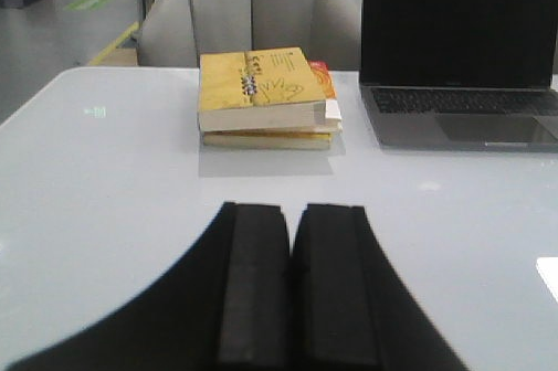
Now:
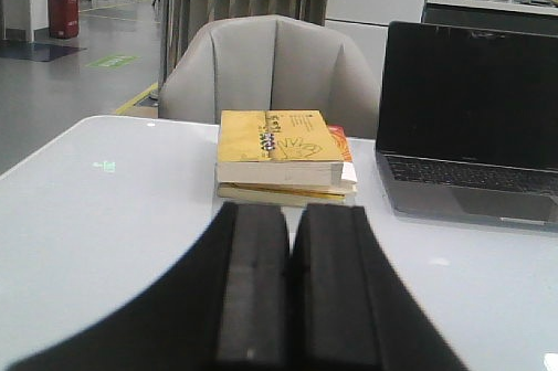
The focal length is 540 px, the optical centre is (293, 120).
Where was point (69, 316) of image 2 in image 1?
[65, 279]
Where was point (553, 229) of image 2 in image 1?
[536, 149]
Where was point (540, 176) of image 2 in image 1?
[524, 96]
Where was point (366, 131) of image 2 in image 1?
[349, 63]
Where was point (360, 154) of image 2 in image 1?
[344, 88]
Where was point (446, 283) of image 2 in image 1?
[433, 213]
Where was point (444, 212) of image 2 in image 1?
[429, 142]
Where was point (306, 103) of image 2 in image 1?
[288, 36]
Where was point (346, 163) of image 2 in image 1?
[329, 101]
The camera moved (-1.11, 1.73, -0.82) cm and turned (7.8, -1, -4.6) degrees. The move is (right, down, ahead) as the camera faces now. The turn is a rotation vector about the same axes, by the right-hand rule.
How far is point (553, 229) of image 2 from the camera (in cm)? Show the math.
Same point in image 1: (536, 149)
Lens distortion: small
Without the rotation = (536, 149) rotated by (-7.8, 1, 4.6) degrees = (546, 245)
Parallax in y = 245 - 229 = 16 px
Pixels from centre = 245 - 120 = 125 px
Depth = (focal length × move down - pixels from centre × move ahead) / parallax = (540 × 1.73 - 125 × (-0.82)) / 16 = (934.2 - (-102.5)) / 16 = 1036.7 / 16 = 64.8 cm
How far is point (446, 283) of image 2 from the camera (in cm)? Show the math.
Same point in image 1: (433, 213)
Lens distortion: small
Without the rotation = (433, 213) rotated by (-7.8, 1, 4.6) degrees = (437, 304)
Parallax in y = 304 - 283 = 21 px
Pixels from centre = 304 - 120 = 184 px
Depth = (focal length × move down - pixels from centre × move ahead) / parallax = (540 × 1.73 - 184 × (-0.82)) / 21 = (934.2 - (-150.88)) / 21 = 1085.08 / 21 = 51.7 cm
